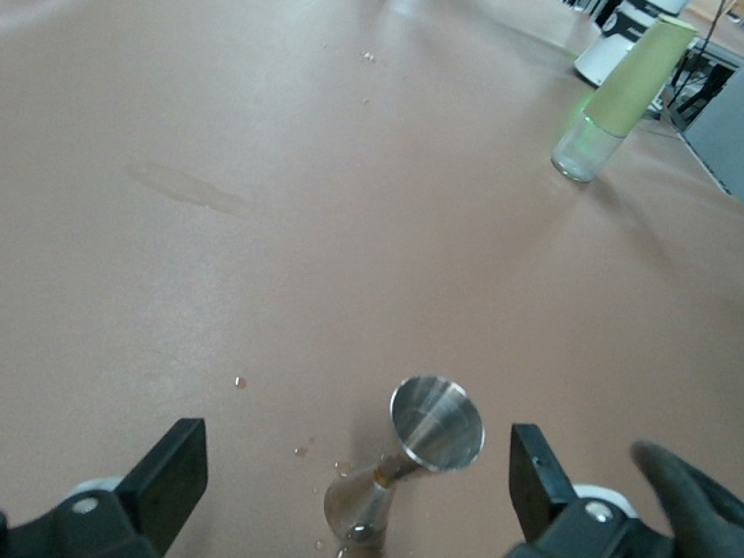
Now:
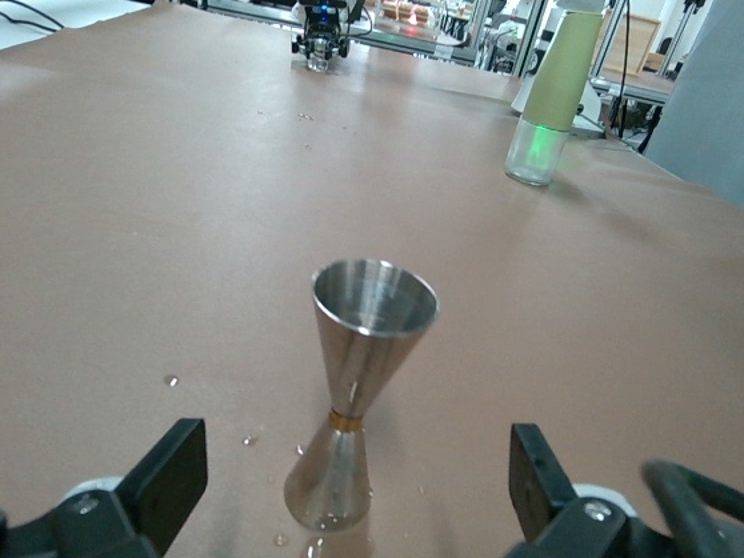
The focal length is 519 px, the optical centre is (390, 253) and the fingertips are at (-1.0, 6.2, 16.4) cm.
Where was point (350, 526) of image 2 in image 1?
[370, 539]
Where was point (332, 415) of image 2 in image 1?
[377, 473]
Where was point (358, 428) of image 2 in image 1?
[393, 487]
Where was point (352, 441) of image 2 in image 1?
[387, 494]
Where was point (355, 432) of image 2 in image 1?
[391, 489]
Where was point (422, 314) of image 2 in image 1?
[469, 445]
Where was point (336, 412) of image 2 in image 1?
[381, 472]
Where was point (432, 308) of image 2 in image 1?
[480, 438]
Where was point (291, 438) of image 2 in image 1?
[335, 453]
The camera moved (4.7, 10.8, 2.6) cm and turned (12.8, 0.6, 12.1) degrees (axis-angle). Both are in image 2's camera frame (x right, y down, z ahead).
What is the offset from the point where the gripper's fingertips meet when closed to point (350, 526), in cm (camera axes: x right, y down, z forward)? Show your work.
Same point in image 1: (370, 539)
Lens distortion: small
Without the rotation = (370, 539) rotated by (-12.8, -0.6, -12.1) degrees = (445, 712)
Shift in y = 712 − 526 = 186 px
Pixels from centre = 712 − 253 = 459 px
Depth = (focal length × move down − pixels from centre × move ahead) ÷ shift = (519 × 10.8 − 459 × 2.6) ÷ 186 = (5605.2 − 1193.4) ÷ 186 = 4411.8 ÷ 186 = 23.7 cm
Right of the camera ≈ -1.9 cm
Down from the camera ≈ 12.6 cm
From the fingertips = (right, down, depth) − fingertips = (-1.9, 12.6, 23.7) − (-1.0, 6.2, 16.4) = (-0.9, 6.4, 7.3) cm
If I closed now, would that point be between the fingertips? no
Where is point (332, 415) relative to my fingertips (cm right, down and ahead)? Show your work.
Same point in image 1: (377, 473)
Lens distortion: small
Without the rotation = (377, 473) rotated by (-12.8, -0.6, -12.1) degrees = (435, 624)
Shift in y = 624 − 415 = 209 px
Pixels from centre = 624 − 253 = 371 px
Depth = (focal length × move down − pixels from centre × move ahead) ÷ shift = (519 × 10.8 − 371 × 2.6) ÷ 209 = (5605.2 − 964.6) ÷ 209 = 4640.6 ÷ 209 = 22.2 cm
Right of the camera = (x − centre x) × depth ÷ focal length = (332 − 390) × 22.2 ÷ 519 = -2.5 cm
Down from the camera = (y − centre y) × depth ÷ focal length = (415 − 253) × 22.2 ÷ 519 = 6.9 cm
From the fingertips = (right, down, depth) − fingertips = (-2.5, 6.9, 22.2) − (-1.0, 6.2, 16.4) = (-1.5, 0.7, 5.8) cm
If I closed now, would that point be between the fingertips? no
